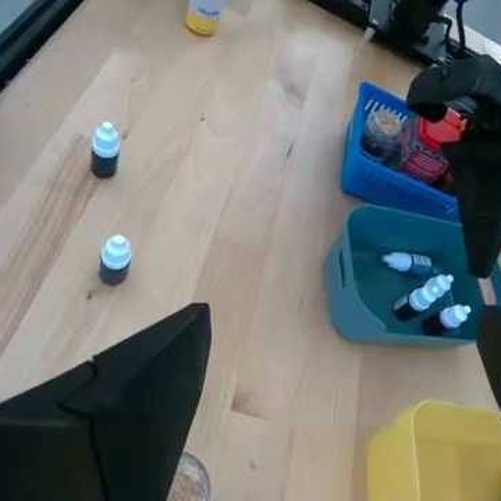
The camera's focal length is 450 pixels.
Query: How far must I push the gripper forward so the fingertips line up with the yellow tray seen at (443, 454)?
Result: 6.9 inches
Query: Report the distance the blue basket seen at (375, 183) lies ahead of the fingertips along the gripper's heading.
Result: 12.7 inches
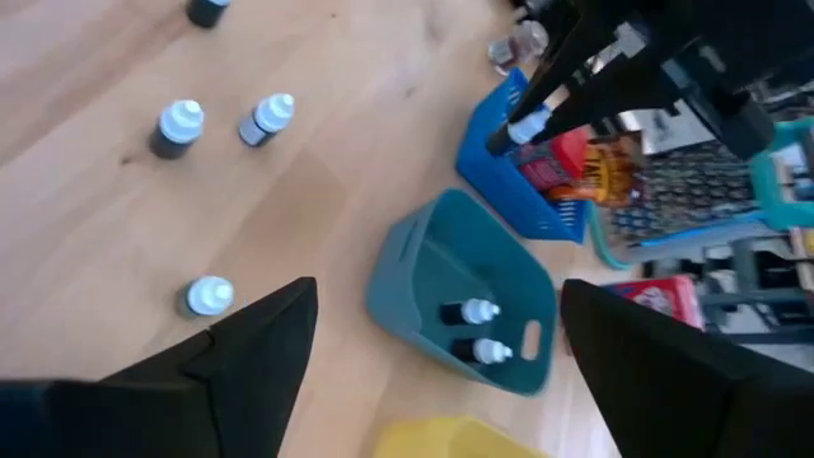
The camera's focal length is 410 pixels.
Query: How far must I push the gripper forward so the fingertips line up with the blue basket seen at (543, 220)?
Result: 10.9 inches
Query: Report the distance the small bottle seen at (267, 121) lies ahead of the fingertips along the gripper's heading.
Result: 5.7 inches
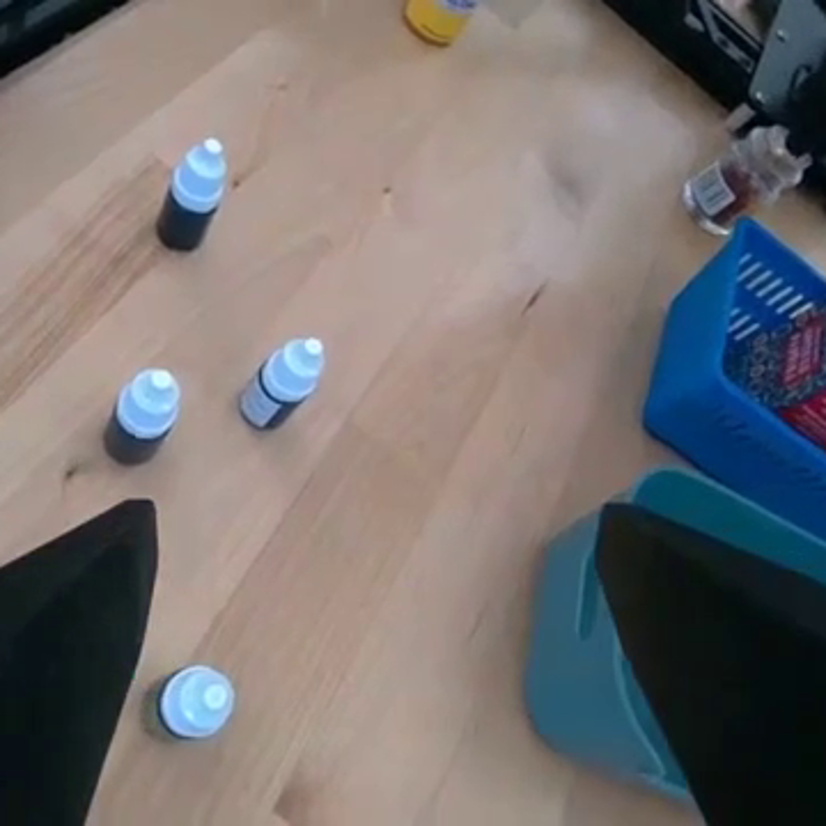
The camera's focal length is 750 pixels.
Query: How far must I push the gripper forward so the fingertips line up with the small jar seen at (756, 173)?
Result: 13.4 inches
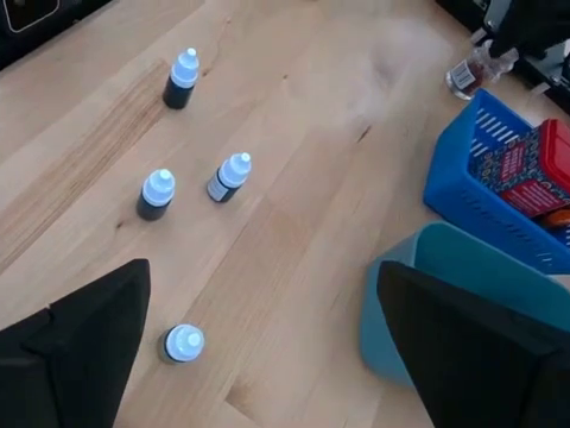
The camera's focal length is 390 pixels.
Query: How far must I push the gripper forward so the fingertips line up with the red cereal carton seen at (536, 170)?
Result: 7.1 inches
